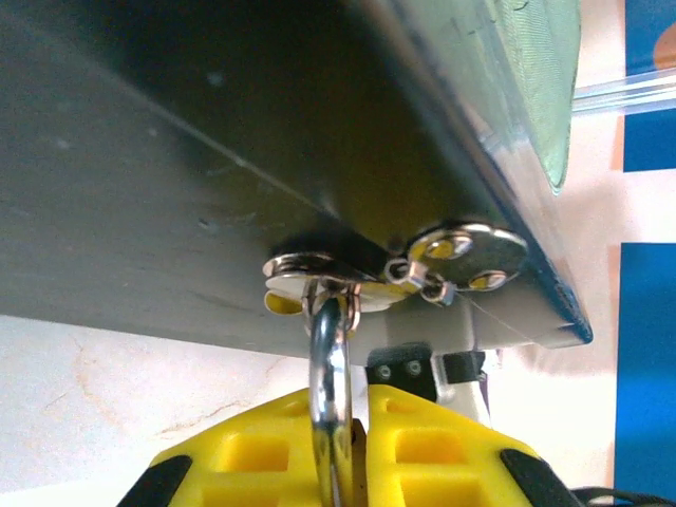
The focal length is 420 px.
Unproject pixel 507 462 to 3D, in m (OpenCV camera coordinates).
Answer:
(0.025, 0.031, 0.060)

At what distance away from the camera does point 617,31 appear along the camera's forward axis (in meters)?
0.552

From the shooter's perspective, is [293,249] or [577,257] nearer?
[293,249]

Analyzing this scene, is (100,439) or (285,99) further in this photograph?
(100,439)

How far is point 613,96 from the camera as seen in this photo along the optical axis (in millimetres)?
642

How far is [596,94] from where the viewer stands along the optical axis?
2.140 feet

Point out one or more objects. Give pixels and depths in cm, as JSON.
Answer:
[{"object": "padlock", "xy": [330, 370], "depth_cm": 6.1}, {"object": "hasp", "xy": [318, 286], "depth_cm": 7.0}]

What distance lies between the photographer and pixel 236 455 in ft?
0.233

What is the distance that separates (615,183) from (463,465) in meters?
0.698

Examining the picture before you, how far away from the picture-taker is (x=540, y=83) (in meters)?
0.279

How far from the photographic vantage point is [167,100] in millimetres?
39

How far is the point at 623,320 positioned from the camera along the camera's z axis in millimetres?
557

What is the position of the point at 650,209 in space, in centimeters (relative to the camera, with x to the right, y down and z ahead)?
(44.2, -5.9, 58.3)

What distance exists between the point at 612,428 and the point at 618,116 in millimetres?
464

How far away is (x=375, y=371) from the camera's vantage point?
0.225 meters

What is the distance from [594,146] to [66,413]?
75.0cm

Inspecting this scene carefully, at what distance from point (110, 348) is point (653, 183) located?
0.710 m

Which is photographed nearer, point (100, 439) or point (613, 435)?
point (100, 439)
